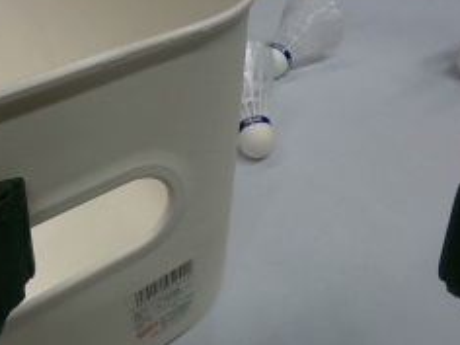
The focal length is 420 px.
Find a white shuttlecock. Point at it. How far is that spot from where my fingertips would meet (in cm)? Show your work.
Where the fingertips would meet: pixel (233, 209), depth ≈ 11.4 cm
White shuttlecock: pixel (310, 30), depth ≈ 36.9 cm
Ahead = object depth − fingertip depth = 36.9 − 11.4 = 25.5 cm
Right of the fingertips ≈ 9.0 cm
Down from the fingertips ≈ -14.0 cm
Total distance = √(ahead² + right² + down²) = √(25.5² + 9.0² + (-14.0)²) = 30.5 cm
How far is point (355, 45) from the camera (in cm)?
42.8
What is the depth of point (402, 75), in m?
0.381
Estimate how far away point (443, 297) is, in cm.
21.1
